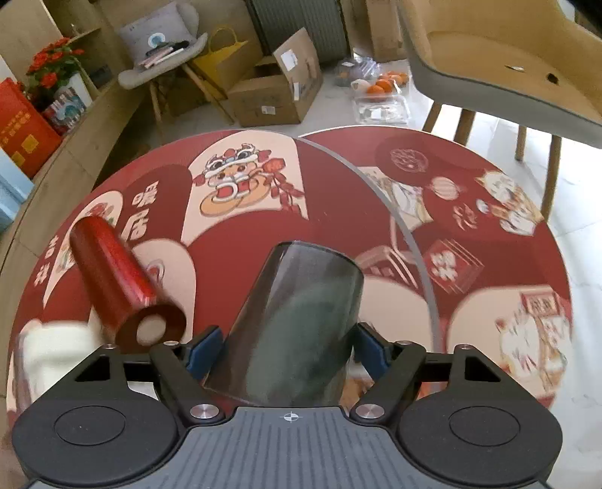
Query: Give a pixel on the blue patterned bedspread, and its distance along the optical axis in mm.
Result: I can't see the blue patterned bedspread here.
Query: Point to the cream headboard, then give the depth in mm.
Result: I don't see the cream headboard anywhere in the frame.
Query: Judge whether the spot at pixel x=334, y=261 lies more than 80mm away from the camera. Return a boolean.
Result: true
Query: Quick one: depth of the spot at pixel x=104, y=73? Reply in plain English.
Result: Roughly 1077mm from the viewpoint.
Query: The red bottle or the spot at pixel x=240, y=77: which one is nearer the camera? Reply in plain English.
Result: The red bottle is closer.
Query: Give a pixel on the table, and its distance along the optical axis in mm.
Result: x=339, y=233, 225mm
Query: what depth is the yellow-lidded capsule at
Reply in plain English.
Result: I can't tell, because I don't see any yellow-lidded capsule.
